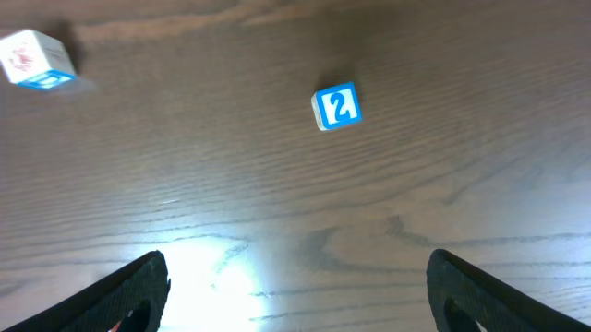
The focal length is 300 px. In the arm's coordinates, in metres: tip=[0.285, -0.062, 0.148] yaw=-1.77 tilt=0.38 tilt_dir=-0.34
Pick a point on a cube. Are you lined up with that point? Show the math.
Cube: at (35, 61)
Going straight down, the gripper lands at: (282, 195)
Offset right in the image ≈ -0.176 m
Offset up in the image ≈ 0.100 m
Image right, in the arm's axes = (cos(yaw), sin(yaw)) = (cos(-1.77), sin(-1.77)) = (-0.198, -0.980)
Image up, in the arm's axes = (-sin(yaw), cos(yaw)) = (0.980, -0.198)
Move = offset right × image right + offset up × image up = -0.176 × (-0.198, -0.980) + 0.100 × (0.980, -0.198) = (0.133, 0.153) m
Target = tip + move = (0.285, -0.062) + (0.133, 0.153) = (0.418, 0.091) m
Distance to move = √(0.133² + 0.153²) = 0.203 m
Lined up (within 0.02 m)? 0.203 ≥ 0.02, so no
